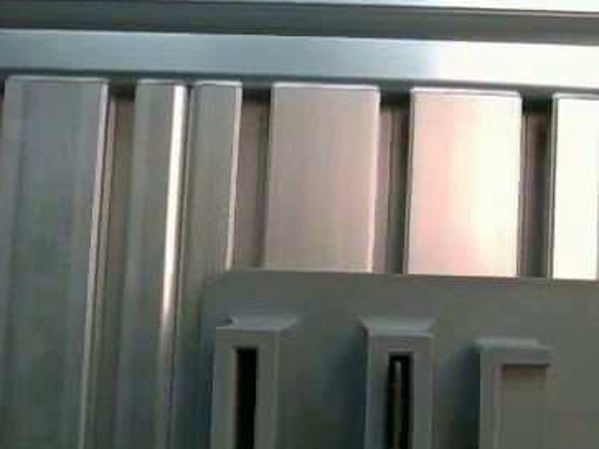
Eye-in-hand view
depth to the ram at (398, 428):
15 centimetres.
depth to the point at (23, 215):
19 centimetres.
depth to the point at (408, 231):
18 centimetres.
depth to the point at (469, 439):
17 centimetres.
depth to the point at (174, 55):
19 centimetres.
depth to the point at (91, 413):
18 centimetres.
